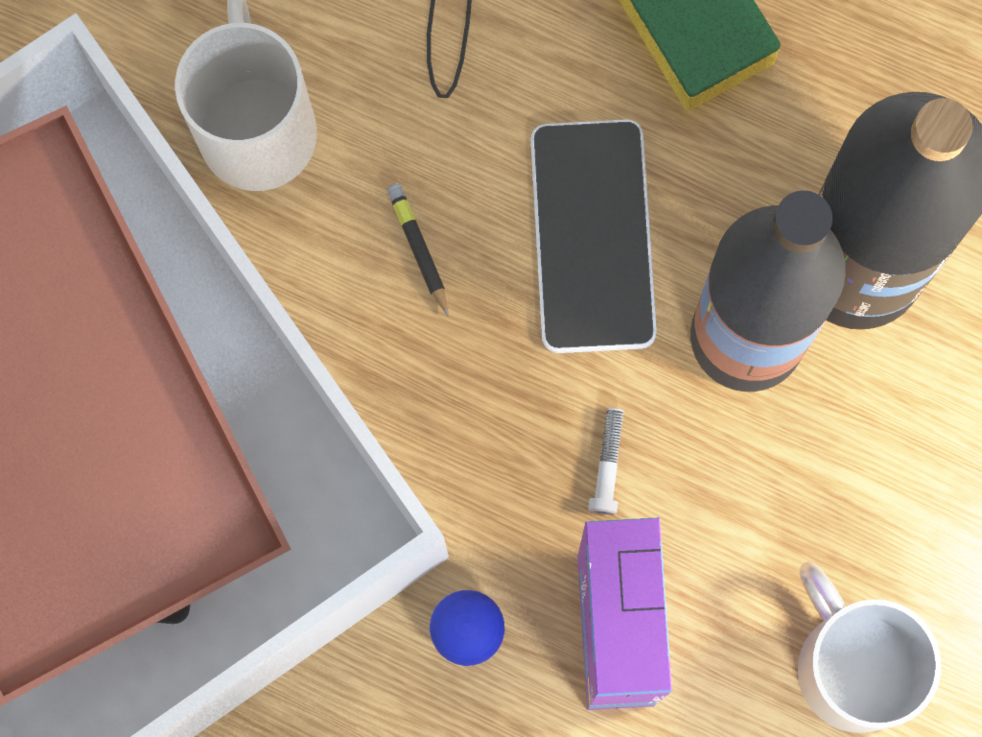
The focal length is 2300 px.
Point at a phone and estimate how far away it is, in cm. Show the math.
Location: (593, 236)
Edges: (586, 122), (600, 350)
Size in pixels = sqrt((600 - 586)**2 + (350 - 122)**2) = 228 px
True size ~ 15.5 cm
Distance = focal length * true size / size in pixels = 2300 * 15.5 / 228 = 156.4 cm
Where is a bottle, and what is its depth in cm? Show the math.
Location: (768, 293)
Edges: (715, 256), (824, 322)
Size in pixels = sqrt((824 - 715)**2 + (322 - 256)**2) = 127 px
True size ~ 7.3 cm
Distance = focal length * true size / size in pixels = 2300 * 7.3 / 127 = 132.2 cm
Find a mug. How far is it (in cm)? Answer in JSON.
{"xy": [246, 103], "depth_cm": 154.2}
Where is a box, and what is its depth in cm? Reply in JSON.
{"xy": [623, 614], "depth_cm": 129.9}
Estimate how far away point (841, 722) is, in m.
1.41
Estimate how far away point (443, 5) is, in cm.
155.8
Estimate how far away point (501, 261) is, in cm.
152.3
